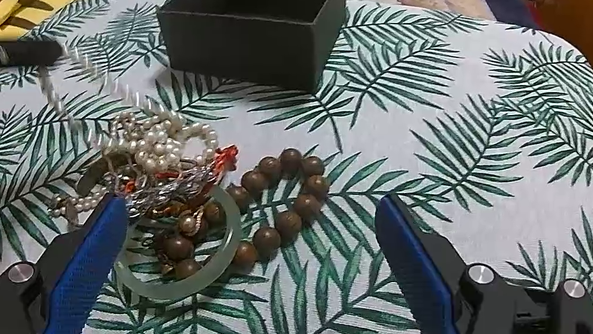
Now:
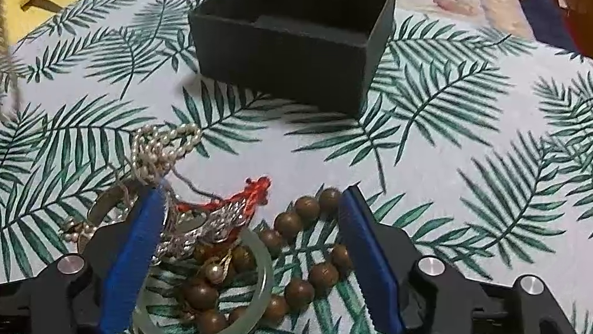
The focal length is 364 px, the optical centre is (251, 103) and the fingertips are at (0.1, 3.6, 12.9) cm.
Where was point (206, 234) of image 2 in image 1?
[180, 187]
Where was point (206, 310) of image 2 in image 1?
[182, 260]
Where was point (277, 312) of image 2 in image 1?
[247, 257]
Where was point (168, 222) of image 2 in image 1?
[145, 189]
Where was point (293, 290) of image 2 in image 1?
[260, 236]
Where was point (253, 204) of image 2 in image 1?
[222, 166]
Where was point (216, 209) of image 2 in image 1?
[188, 169]
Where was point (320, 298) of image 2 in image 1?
[287, 244]
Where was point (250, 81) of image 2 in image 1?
[215, 69]
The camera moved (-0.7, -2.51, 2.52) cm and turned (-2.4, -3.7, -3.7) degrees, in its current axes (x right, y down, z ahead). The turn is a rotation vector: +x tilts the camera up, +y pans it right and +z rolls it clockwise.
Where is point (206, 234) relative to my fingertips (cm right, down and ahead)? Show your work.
Match in image 1: (180, 187)
Lens distortion: small
With the camera's turn undone = (180, 187) rotated by (2.4, 3.7, 3.7) degrees = (200, 166)
Parallax in y = 166 - 234 = -68 px
Pixels from centre = 166 - 103 = 63 px
Depth = (focal length * move down - pixels from centre * move ahead) / parallax = (364 * (-2.51) - 63 * 2.52) / (-68) = (-913.64 - 158.76) / (-68) = -1072.4 / (-68) = 15.8 cm
Right of the camera ~ -2.0 cm
Down from the camera ~ 5.9 cm
From the fingertips = (right, down, depth) - fingertips = (-2.0, 5.9, 15.8) - (0.1, 3.6, 12.9) = (-2.1, 2.3, 2.9) cm
If I closed now, would that point be between the fingertips? no
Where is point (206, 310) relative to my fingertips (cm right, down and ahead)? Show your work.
Match in image 1: (182, 260)
Lens distortion: too large to triangulate
Estimated depth ~ 14.3 cm
Right of the camera ~ -2.0 cm
Down from the camera ~ 9.2 cm
From the fingertips = (right, down, depth) - fingertips = (-2.0, 9.2, 14.3) - (0.1, 3.6, 12.9) = (-2.1, 5.6, 1.4) cm
If I closed now, would that point be between the fingertips? no
